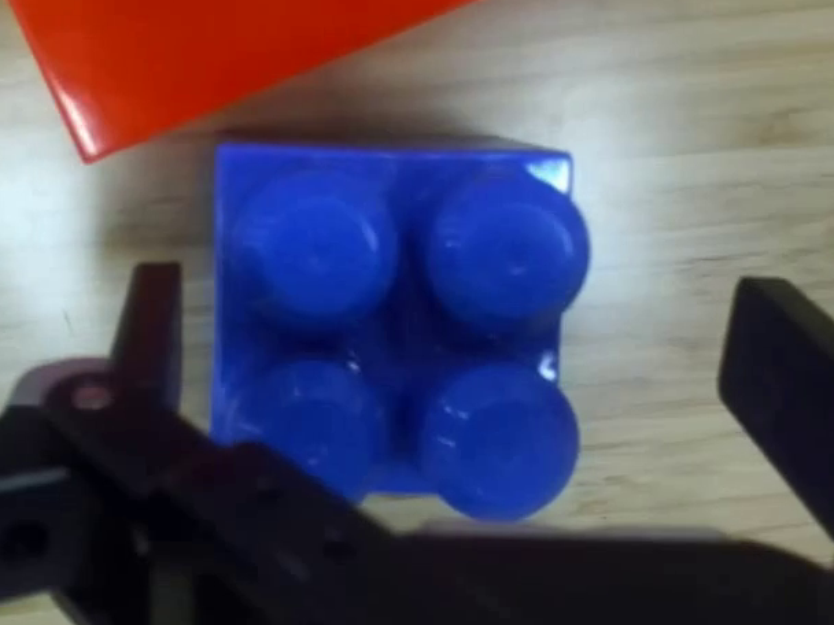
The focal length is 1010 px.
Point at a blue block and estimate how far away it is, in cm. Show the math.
Position in the image: (398, 252)
Endpoints: (216, 326), (559, 335)
Size in the image = √((559 - 216)² + (335 - 326)²) = 343 px
Real size ≈ 5.9 cm
Distance from the camera = focal length · real size / size in the image = 1010 · 5.9 / 343 = 17.4 cm
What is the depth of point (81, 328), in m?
0.215
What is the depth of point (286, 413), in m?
0.162
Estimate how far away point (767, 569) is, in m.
0.093
